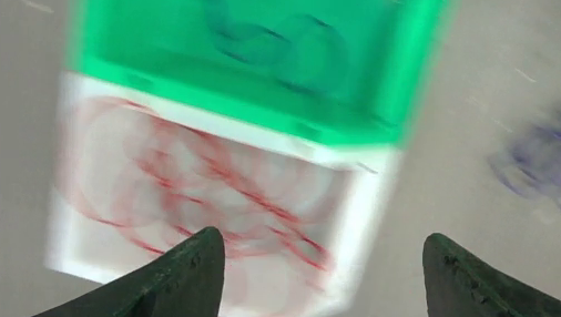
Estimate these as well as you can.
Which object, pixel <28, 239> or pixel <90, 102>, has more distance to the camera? pixel <28, 239>
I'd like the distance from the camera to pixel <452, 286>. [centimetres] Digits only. 11
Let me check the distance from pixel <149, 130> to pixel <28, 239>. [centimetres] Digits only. 15
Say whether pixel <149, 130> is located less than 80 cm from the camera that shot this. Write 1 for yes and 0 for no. 1
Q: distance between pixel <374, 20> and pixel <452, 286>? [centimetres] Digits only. 22
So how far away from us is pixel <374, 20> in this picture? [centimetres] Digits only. 30
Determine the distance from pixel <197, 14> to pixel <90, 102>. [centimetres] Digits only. 9
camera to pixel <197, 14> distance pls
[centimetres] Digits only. 31
